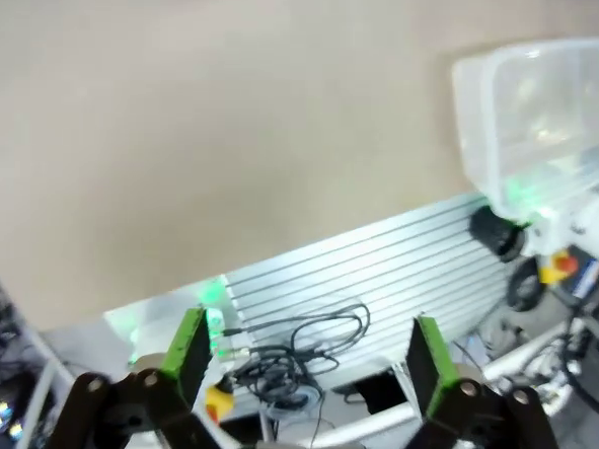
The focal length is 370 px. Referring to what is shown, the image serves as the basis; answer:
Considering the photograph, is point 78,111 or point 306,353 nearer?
point 78,111

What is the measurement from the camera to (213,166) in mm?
409

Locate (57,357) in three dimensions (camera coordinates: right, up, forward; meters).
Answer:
(-1.265, -0.692, 1.540)

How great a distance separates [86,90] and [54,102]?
0.04m

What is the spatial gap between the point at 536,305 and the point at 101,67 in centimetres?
104.7

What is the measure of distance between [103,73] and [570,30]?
660 millimetres

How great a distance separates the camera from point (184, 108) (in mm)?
375

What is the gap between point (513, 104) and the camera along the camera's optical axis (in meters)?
0.45

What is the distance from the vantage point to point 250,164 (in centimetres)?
41.7

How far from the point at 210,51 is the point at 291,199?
198 millimetres

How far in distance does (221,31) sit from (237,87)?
6.5cm

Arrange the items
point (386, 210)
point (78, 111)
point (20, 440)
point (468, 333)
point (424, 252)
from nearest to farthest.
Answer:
point (78, 111) → point (386, 210) → point (424, 252) → point (468, 333) → point (20, 440)

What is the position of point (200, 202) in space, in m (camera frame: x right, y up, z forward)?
(-0.118, 0.027, 0.425)

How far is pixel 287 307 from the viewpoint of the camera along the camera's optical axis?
2.268 ft

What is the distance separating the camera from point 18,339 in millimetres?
1443

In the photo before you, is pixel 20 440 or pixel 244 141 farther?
pixel 20 440

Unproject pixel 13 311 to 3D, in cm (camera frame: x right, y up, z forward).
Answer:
(-140.7, -42.4, 138.4)

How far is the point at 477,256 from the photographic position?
74.3 centimetres

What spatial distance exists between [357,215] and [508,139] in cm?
25.6

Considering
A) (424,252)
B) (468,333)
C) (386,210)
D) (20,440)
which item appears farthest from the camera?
(20,440)

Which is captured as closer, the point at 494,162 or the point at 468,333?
the point at 494,162

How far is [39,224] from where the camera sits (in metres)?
0.39

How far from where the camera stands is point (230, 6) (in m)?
0.34
